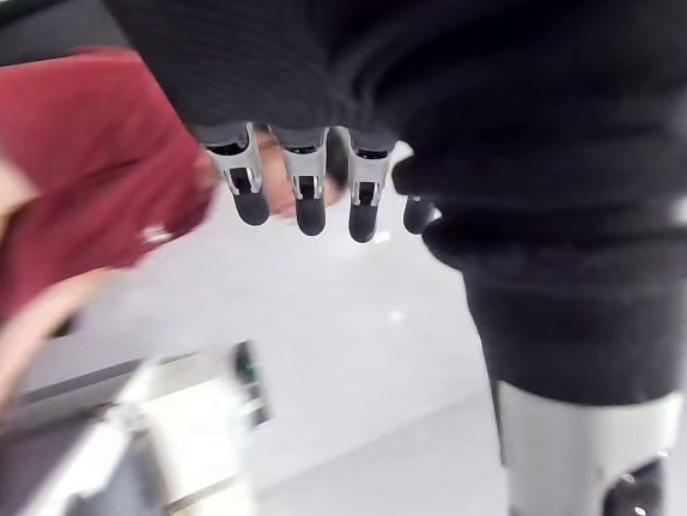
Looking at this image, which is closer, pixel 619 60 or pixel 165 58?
pixel 619 60

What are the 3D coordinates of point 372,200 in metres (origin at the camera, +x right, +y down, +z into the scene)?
(0.015, -0.028, 0.181)

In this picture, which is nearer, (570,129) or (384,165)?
(570,129)

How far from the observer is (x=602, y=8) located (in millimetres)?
38

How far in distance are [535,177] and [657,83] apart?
0.051ft

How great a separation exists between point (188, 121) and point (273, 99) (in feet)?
0.094

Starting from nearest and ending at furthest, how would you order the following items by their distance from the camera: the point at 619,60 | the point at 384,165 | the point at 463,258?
the point at 619,60 < the point at 463,258 < the point at 384,165

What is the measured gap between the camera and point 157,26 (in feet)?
0.205

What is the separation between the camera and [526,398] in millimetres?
63

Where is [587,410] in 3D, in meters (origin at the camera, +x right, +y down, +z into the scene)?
(0.038, 0.024, 0.056)

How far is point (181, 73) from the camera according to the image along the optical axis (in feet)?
0.240

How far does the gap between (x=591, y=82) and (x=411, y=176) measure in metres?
0.030

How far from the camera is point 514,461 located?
0.068 metres

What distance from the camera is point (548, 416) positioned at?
2.37 inches

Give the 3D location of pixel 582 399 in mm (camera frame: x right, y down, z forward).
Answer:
(38, 22, 56)

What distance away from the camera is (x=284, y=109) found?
0.078 metres

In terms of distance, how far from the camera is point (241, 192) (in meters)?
0.149

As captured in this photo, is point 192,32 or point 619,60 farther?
point 192,32

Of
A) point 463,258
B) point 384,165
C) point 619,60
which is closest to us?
point 619,60

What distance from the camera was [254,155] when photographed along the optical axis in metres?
0.136

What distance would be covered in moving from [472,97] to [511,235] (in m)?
0.021

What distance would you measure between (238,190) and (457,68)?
0.114m
